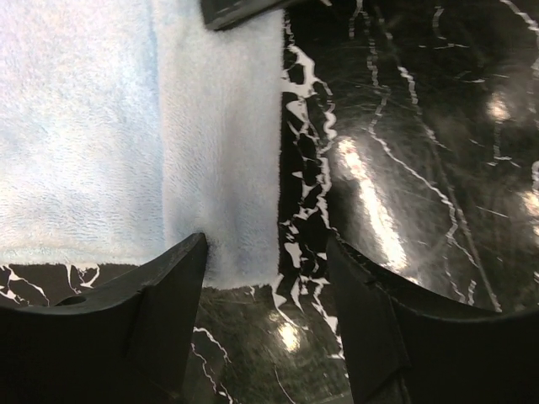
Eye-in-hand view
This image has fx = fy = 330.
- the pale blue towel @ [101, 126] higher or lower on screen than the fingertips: higher
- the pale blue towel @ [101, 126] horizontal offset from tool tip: 3 in left
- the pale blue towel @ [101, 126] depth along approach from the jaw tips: 2 in
